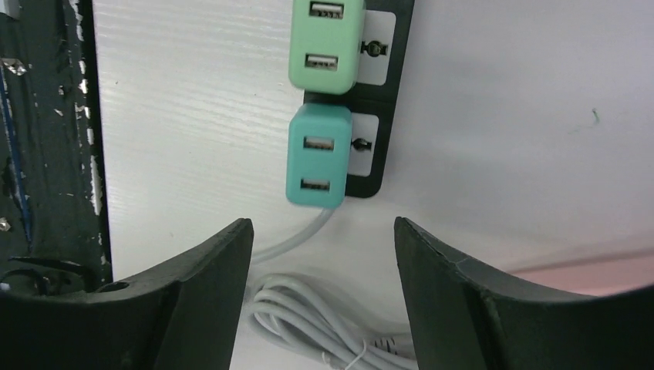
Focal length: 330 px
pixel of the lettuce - not in this picture
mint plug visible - 1
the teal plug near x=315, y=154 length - 4 cm
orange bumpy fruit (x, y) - not found
